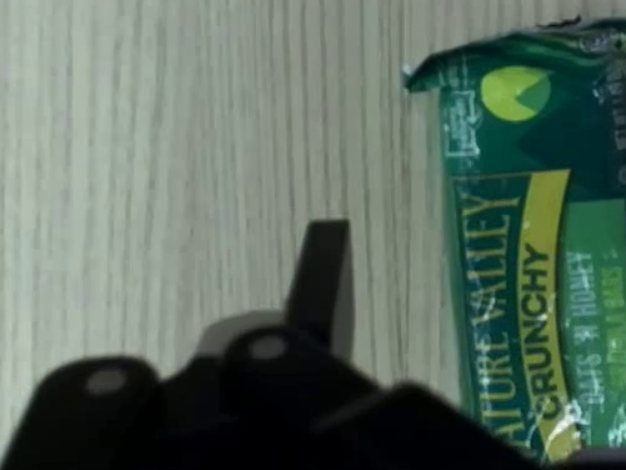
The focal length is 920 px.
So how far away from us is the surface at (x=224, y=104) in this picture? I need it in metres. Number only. 0.218
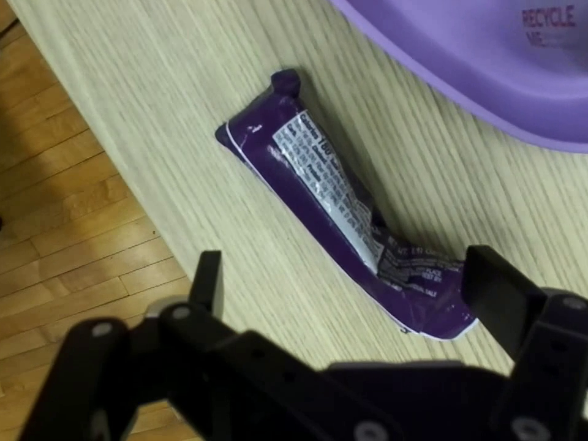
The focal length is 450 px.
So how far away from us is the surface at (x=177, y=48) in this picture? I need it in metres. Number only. 0.204
